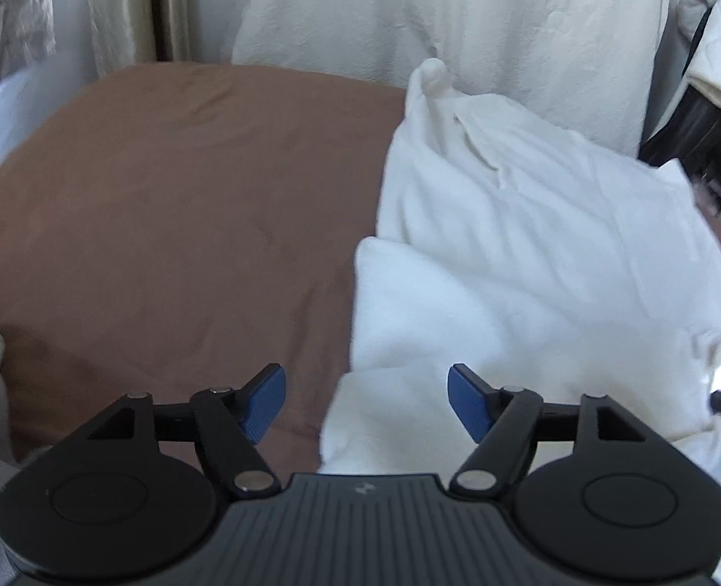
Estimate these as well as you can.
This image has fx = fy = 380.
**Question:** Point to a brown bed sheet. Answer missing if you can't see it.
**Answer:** (165, 213)

